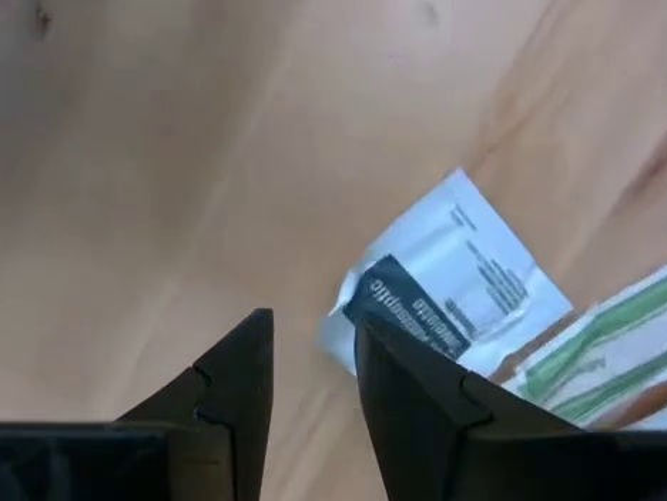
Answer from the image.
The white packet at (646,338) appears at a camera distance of 5.1 inches.
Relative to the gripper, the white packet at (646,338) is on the right.
